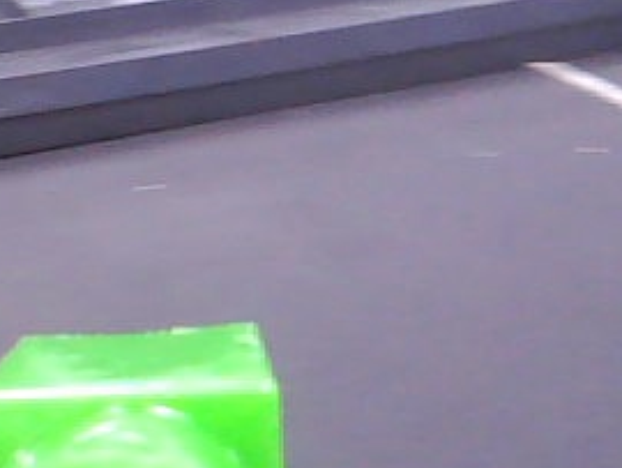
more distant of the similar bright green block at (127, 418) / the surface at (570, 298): The surface at (570, 298).
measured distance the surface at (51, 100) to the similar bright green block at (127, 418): 95 cm.
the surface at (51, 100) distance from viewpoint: 102 cm.
